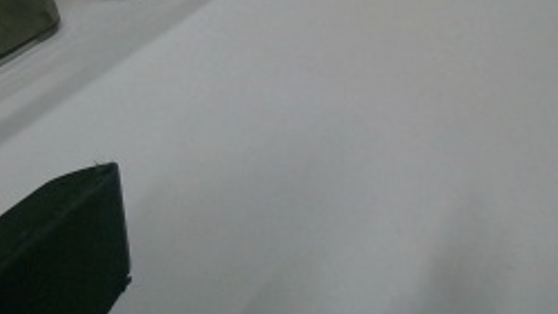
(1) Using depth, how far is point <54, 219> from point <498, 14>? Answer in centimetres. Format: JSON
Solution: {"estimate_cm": 21.7}
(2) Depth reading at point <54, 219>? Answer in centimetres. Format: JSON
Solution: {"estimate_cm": 7.2}
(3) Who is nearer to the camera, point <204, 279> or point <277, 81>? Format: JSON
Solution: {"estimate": "point <204, 279>"}
